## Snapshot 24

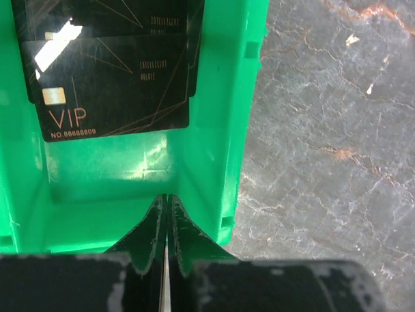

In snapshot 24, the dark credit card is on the left.
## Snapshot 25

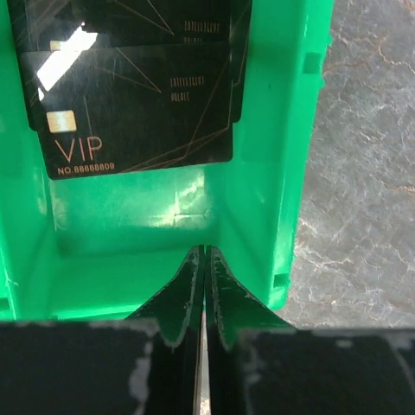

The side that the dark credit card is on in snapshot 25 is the left.
